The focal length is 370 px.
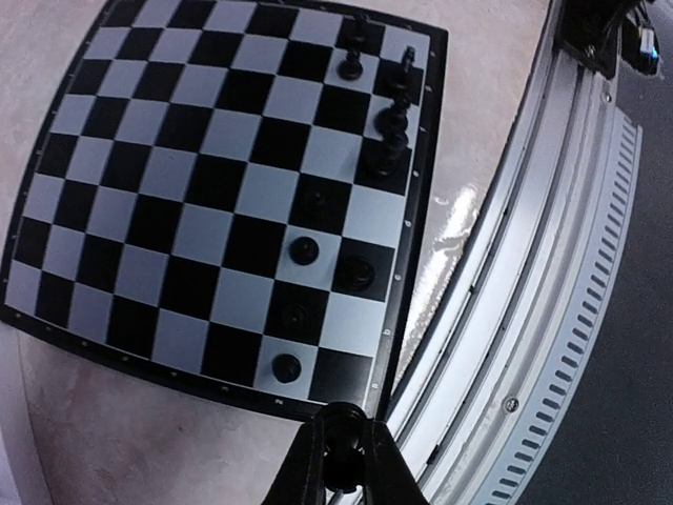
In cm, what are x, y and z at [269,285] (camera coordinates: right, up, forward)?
(-3.8, -1.8, 20.4)

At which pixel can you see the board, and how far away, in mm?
[210,168], 208 mm

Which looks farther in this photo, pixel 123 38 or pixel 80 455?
pixel 123 38

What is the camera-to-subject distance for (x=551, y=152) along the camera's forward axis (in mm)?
247

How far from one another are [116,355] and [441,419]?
207mm

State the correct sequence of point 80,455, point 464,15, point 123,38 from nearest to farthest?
1. point 80,455
2. point 123,38
3. point 464,15

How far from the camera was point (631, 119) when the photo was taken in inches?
10.15

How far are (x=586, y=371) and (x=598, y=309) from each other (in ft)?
0.157

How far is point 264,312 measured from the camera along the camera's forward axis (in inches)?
7.94

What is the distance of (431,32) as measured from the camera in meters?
0.234

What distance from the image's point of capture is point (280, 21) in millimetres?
225

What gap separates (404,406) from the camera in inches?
8.56

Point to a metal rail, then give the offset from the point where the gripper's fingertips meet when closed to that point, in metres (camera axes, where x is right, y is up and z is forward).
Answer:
(526, 316), offset (0.127, 0.008, 0.134)

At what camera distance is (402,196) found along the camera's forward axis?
0.706 feet

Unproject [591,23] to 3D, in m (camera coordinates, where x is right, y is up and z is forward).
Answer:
(0.247, 0.223, 0.254)

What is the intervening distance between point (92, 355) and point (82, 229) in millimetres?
79

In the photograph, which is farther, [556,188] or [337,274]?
[556,188]

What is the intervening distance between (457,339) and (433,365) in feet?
0.075

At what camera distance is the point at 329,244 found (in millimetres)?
209
